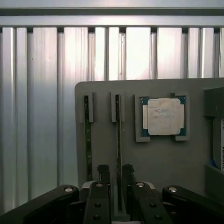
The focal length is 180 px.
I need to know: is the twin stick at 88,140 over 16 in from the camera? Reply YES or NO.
NO
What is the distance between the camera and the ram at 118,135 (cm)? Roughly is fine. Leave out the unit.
21
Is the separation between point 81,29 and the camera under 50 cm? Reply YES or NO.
YES
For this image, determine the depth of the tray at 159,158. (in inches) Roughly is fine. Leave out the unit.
9
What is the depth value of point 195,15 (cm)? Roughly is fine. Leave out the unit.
24
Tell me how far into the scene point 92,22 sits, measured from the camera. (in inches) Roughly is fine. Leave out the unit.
9
